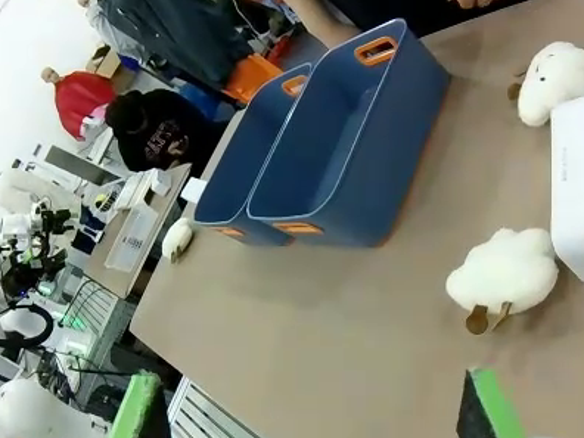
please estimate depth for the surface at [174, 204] Roughly 214.0 centimeters from the viewpoint.
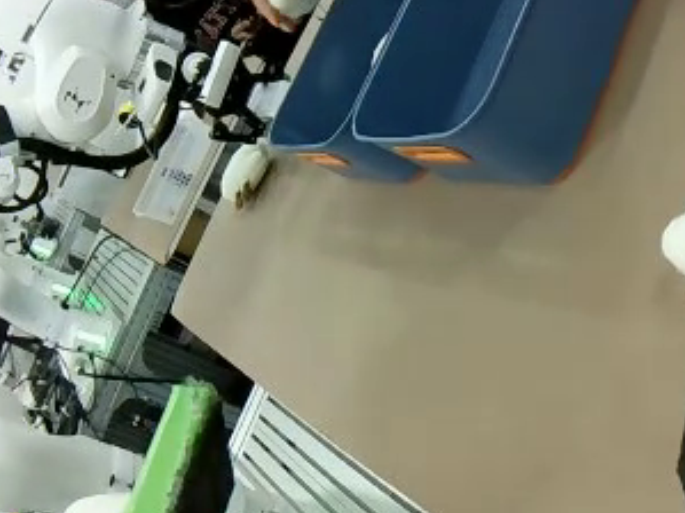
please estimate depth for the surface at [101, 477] Roughly 100.5 centimeters from the viewpoint.
